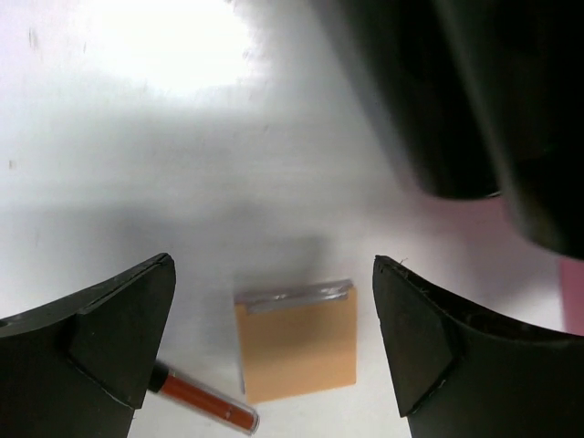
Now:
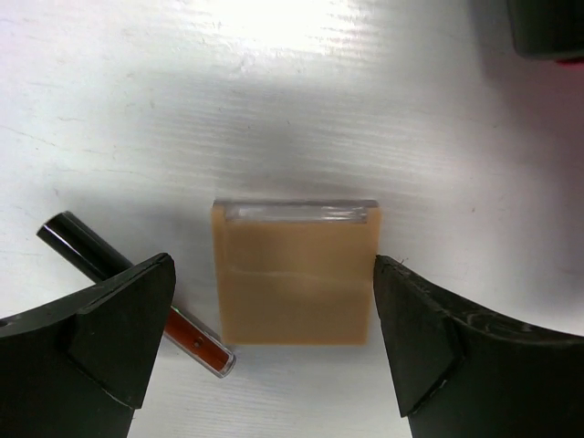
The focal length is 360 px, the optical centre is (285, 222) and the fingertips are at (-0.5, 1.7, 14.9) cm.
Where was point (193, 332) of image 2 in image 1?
[224, 405]
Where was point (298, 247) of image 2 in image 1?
[302, 325]
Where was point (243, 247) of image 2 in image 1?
[260, 332]
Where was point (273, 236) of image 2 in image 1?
[283, 320]
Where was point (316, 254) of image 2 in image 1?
[315, 327]
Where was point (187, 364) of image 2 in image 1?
[218, 430]
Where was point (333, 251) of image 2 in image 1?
[327, 323]
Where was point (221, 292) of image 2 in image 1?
[243, 369]
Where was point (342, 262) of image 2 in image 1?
[335, 329]
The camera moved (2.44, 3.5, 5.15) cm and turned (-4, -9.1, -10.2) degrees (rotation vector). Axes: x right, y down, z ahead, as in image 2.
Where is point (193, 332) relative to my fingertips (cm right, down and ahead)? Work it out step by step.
Same point in image 1: (224, 405)
Lens distortion: small
Without the rotation = (224, 405) rotated by (4, 9.1, 10.2) degrees = (255, 363)
Shift in x = 255 - 193 = 62 px
Pixels from centre = 255 - 285 = -30 px
Depth = (focal length * move right - pixels from centre * move ahead) / shift = (360 * 2.44 - (-30) * 5.15) / 62 = (878.4 - (-154.5)) / 62 = 1032.9 / 62 = 16.7 cm
Right of the camera = (x - centre x) * depth / focal length = (193 - 285) * 16.7 / 360 = -4.3 cm
Down from the camera = (y - centre y) * depth / focal length = (332 - 222) * 16.7 / 360 = 5.1 cm
Offset = (right, down, depth) - fingertips = (-4.3, 5.1, 16.7) - (-0.5, 1.7, 14.9) = (-3.8, 3.4, 1.8) cm
If I closed now, would that point be between the fingertips? no
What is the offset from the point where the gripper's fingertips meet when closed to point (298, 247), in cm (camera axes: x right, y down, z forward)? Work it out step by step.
Same point in image 1: (302, 325)
Lens distortion: small
Without the rotation = (302, 325) rotated by (4, 9.1, 10.2) degrees = (343, 306)
Shift in y = 306 - 247 = 59 px
Pixels from centre = 306 - 222 = 84 px
Depth = (focal length * move down - pixels from centre * move ahead) / shift = (360 * 3.5 - 84 * 5.15) / 59 = (1260 - 432.6) / 59 = 827.4 / 59 = 14.0 cm
Right of the camera = (x - centre x) * depth / focal length = (298 - 285) * 14.0 / 360 = 0.5 cm
Down from the camera = (y - centre y) * depth / focal length = (247 - 222) * 14.0 / 360 = 1.0 cm
Offset = (right, down, depth) - fingertips = (0.5, 1.0, 14.0) - (-0.5, 1.7, 14.9) = (1.0, -0.7, -0.9) cm
If I closed now, would that point be between the fingertips? maybe
